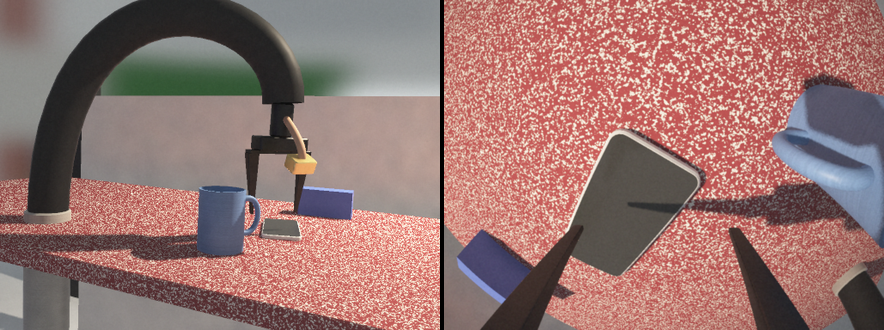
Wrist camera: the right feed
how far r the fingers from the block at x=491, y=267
Roughly 257 millimetres.
